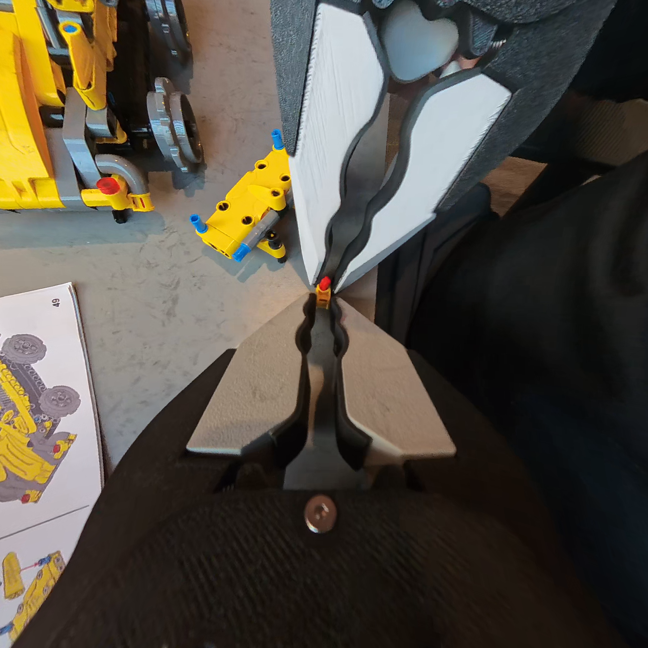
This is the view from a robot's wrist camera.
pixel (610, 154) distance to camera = 27.5 centimeters.
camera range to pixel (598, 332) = 13.7 centimeters.
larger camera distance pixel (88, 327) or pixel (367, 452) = Pixel (88, 327).
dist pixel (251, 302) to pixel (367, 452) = 10.4 centimeters.
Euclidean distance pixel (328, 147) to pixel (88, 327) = 13.7 centimeters.
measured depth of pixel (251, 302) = 14.8 centimeters.
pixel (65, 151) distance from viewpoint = 11.5 centimeters.
